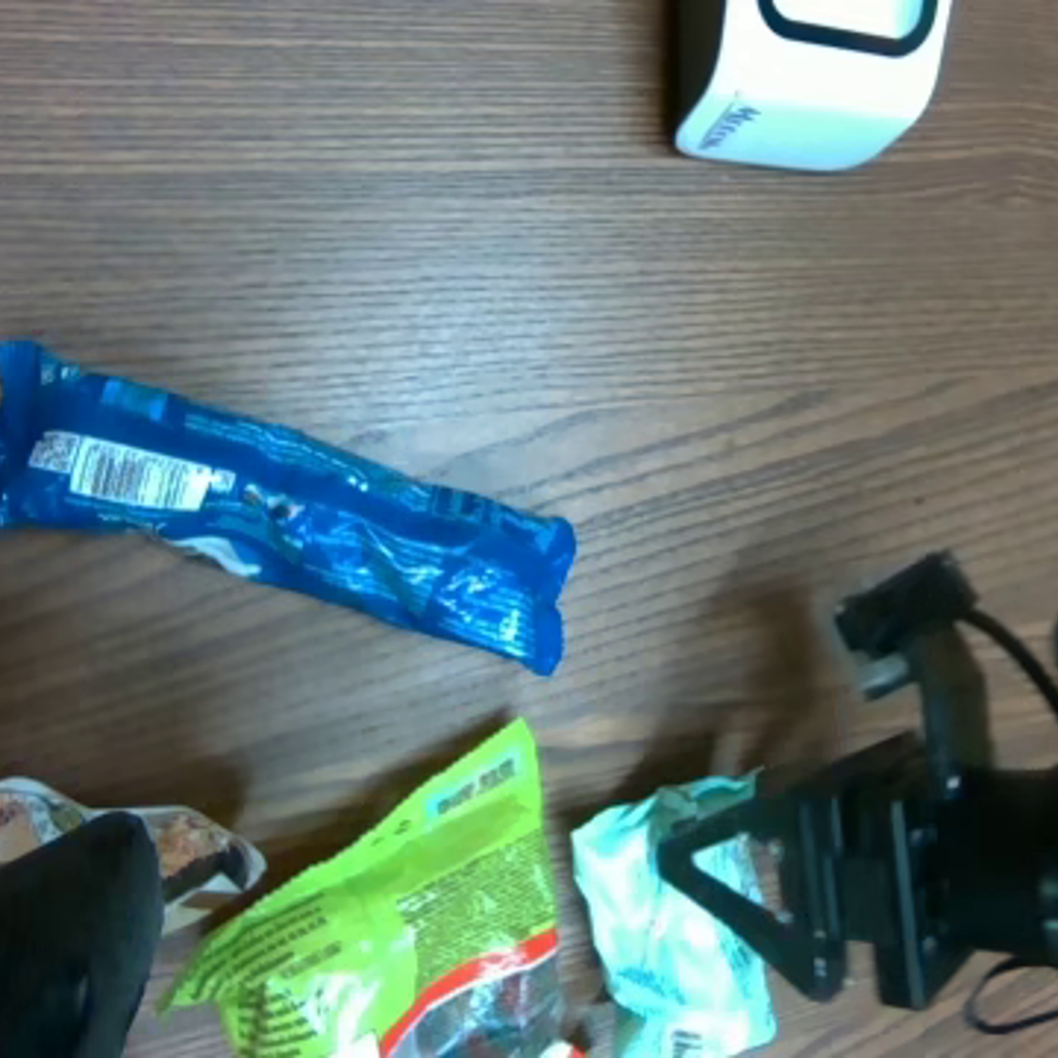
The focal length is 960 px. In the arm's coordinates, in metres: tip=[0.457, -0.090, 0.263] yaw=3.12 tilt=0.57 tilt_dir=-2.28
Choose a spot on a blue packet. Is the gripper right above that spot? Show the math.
Blue packet: at (119, 456)
Spot straight below the gripper: (369, 609)
Offset right in the image ≈ -0.075 m
Offset up in the image ≈ 0.049 m
Image right, in the arm's axes = (cos(yaw), sin(yaw)) = (cos(3.12), sin(3.12)) = (-1.000, 0.022)
Image up, in the arm's axes = (-sin(yaw), cos(yaw)) = (-0.022, -1.000)
Move = offset right * image right + offset up * image up = -0.075 * (-1.000, 0.022) + 0.049 * (-0.022, -1.000) = (0.074, -0.051) m
Target = tip + move = (0.457, -0.090) + (0.074, -0.051) = (0.531, -0.141) m
Distance to move = sqrt(0.074^2 + (-0.051)^2) = 0.090 m
Lined up (within 0.02 m)? 0.090 >= 0.02, so no
